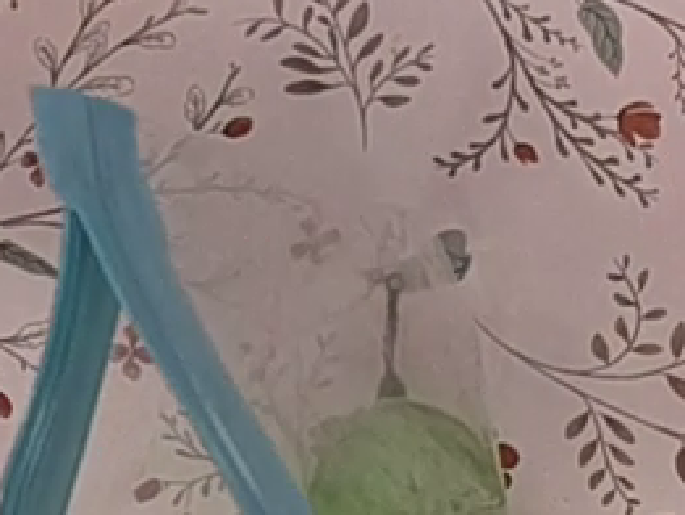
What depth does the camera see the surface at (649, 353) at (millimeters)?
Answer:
Looks like 205 mm.
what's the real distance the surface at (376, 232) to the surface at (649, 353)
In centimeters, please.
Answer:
Roughly 7.3 cm in a straight line.
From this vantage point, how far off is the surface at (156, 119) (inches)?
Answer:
The camera is 9.5 in from the surface at (156, 119).
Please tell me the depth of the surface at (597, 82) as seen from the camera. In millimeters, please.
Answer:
About 222 mm.
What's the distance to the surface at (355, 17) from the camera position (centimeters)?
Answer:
About 23.7 cm.
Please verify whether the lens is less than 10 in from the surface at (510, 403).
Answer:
Yes
